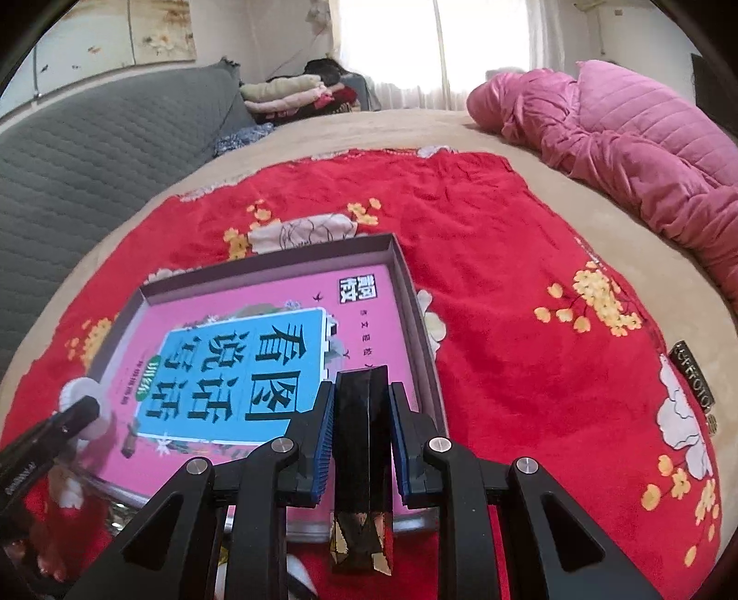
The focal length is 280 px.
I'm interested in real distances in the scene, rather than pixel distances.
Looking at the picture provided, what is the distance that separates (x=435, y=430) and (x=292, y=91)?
193.9cm

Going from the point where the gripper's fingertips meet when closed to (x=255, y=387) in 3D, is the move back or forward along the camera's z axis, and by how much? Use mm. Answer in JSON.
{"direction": "forward", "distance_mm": 56}

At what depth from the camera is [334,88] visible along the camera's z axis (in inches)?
65.48

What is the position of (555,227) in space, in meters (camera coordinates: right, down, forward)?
(0.249, -0.115, 0.296)

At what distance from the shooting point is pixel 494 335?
188 mm

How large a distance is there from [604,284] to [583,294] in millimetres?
39

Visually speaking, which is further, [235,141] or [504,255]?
[235,141]

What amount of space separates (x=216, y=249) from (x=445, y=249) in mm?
289

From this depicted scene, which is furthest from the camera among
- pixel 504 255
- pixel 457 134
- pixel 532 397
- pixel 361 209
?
pixel 457 134

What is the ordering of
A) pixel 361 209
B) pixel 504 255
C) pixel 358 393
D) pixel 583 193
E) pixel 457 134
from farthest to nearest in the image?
pixel 457 134 → pixel 583 193 → pixel 361 209 → pixel 504 255 → pixel 358 393

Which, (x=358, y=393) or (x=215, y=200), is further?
(x=215, y=200)

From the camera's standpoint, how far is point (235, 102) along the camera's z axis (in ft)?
3.900

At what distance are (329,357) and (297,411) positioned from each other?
1.76 inches

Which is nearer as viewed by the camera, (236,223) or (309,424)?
(309,424)

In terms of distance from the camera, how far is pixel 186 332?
0.235 metres

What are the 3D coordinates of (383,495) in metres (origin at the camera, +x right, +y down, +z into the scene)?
(0.007, 0.058, 0.080)

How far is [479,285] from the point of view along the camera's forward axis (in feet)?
0.773

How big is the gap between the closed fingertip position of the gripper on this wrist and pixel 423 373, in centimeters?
4.6

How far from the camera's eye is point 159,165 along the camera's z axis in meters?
0.765

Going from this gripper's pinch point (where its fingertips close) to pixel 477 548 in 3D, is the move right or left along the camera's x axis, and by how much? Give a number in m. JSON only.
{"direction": "right", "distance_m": 0.021}

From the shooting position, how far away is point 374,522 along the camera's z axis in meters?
0.072

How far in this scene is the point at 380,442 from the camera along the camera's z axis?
0.095 meters

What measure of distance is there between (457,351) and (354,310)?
8.6cm

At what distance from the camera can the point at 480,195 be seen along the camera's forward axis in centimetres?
35.3

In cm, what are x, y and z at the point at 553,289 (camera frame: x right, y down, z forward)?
(17.5, -2.5, 22.0)

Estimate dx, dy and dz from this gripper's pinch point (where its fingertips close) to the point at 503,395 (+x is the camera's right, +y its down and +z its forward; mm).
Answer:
(88, 14, 33)

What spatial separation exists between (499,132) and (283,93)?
1365 mm
